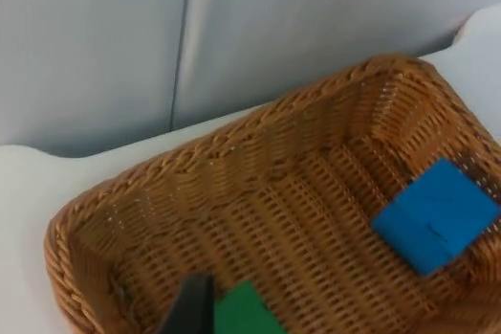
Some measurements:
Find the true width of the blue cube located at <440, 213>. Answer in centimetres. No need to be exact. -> 7 centimetres
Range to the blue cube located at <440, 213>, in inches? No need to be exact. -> 14 inches
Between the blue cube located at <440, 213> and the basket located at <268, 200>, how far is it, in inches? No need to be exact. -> 4 inches
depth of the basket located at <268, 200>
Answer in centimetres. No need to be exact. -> 42 centimetres
